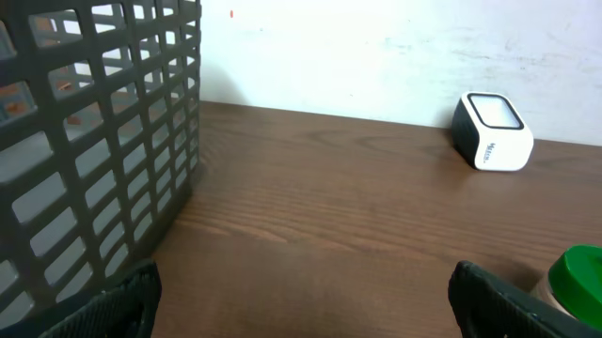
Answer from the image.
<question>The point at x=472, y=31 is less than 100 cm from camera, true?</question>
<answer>yes</answer>
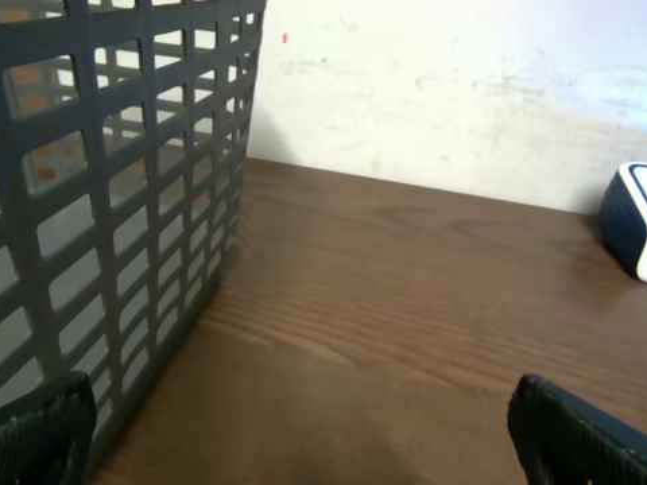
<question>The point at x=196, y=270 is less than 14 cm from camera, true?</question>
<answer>no</answer>
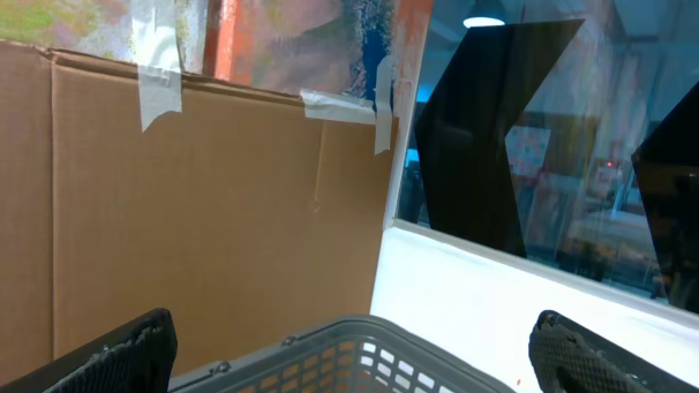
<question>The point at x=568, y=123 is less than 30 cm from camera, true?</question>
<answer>no</answer>
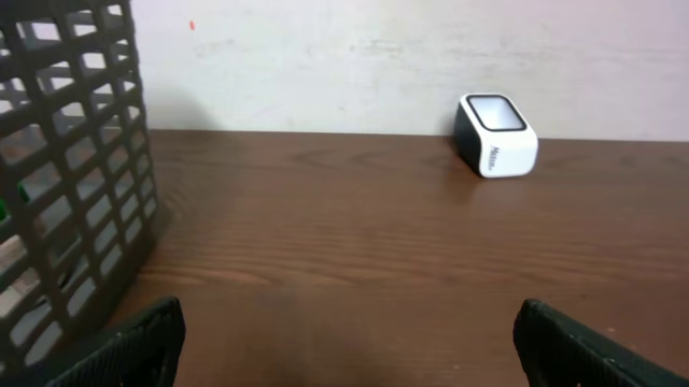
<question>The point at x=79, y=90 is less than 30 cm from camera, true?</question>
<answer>yes</answer>
